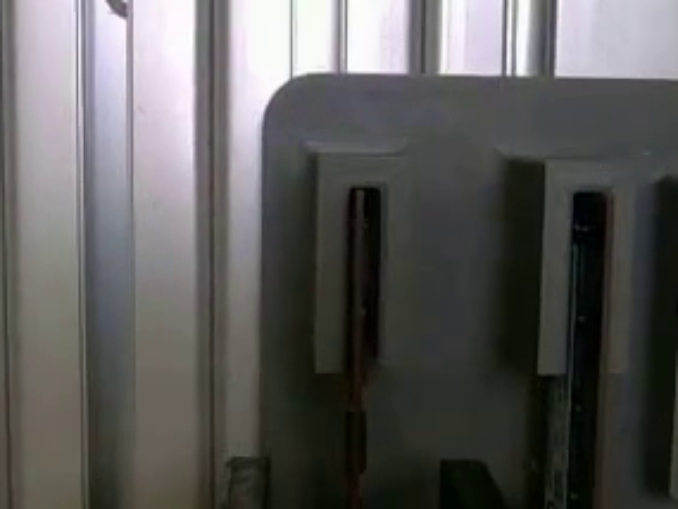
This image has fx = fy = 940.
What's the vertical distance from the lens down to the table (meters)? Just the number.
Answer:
0.178
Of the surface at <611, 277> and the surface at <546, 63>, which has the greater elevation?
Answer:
surface at <611, 277>
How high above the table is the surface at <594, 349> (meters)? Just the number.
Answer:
0.027
